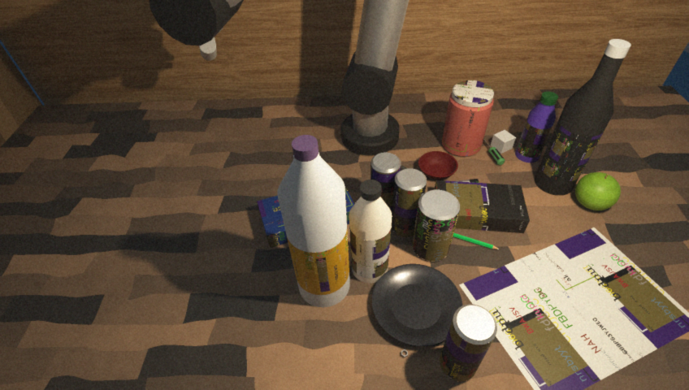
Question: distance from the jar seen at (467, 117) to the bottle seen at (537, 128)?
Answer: 0.142 metres

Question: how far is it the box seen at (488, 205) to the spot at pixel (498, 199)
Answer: 0.027 metres

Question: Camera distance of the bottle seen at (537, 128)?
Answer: 0.818 metres

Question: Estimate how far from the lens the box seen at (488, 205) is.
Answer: 0.750 metres

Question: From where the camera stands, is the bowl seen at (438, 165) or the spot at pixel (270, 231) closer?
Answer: the spot at pixel (270, 231)

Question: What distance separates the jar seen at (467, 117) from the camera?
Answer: 0.822 metres

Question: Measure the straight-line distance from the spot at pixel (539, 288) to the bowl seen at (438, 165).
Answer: 0.327 metres

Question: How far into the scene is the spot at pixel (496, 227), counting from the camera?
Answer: 0.747 metres

